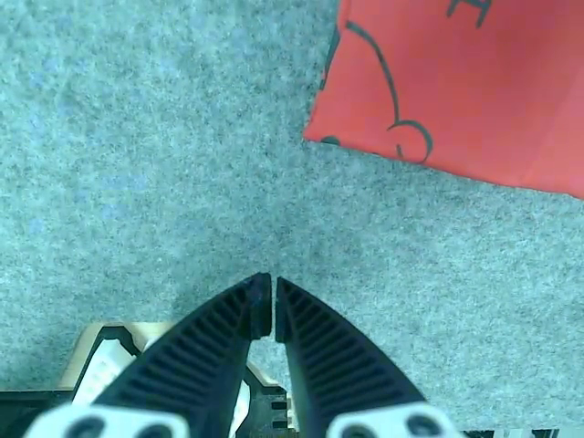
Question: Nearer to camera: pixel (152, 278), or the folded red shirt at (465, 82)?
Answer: the folded red shirt at (465, 82)

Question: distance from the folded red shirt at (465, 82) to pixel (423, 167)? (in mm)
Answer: 48 mm

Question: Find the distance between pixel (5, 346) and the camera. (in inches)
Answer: 10.2 in

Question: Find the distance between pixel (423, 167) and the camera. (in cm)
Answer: 21.8 cm

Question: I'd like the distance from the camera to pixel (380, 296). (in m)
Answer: 0.248 m

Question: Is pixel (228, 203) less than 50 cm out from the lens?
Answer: yes

